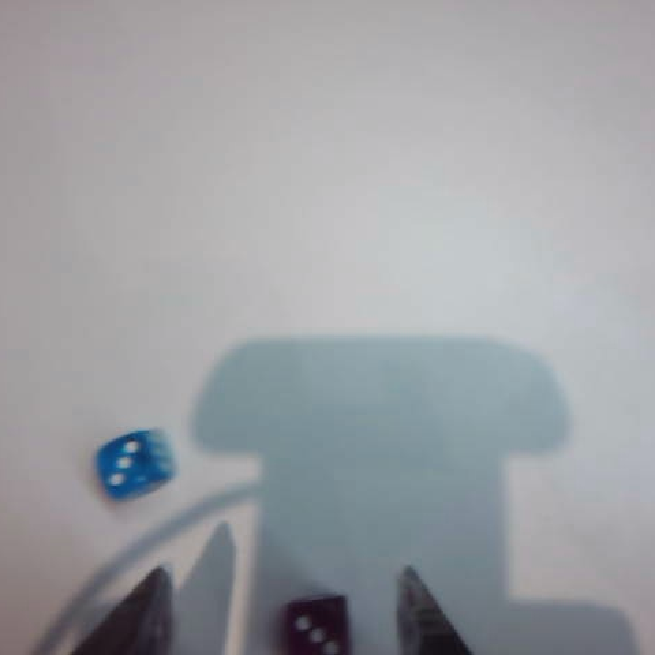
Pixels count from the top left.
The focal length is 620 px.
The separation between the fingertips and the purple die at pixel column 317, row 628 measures 3 cm.
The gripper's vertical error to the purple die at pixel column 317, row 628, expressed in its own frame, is 3 cm down.
